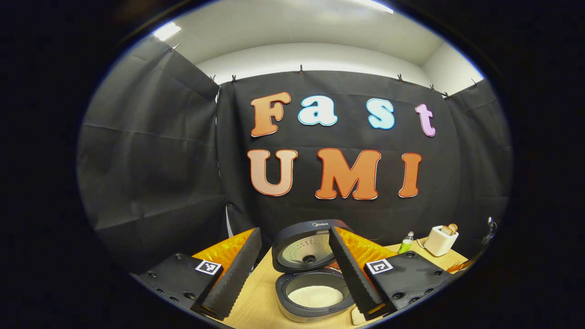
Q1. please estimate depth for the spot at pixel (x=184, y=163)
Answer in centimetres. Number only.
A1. 67.2

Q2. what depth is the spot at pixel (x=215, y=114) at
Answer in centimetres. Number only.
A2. 97.0

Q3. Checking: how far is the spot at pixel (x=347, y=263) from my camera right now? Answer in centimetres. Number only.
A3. 8.3

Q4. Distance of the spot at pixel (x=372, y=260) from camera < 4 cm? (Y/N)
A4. N.

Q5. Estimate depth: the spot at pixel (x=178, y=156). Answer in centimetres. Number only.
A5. 62.4

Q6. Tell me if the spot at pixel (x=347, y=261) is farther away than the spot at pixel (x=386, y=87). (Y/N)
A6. N.

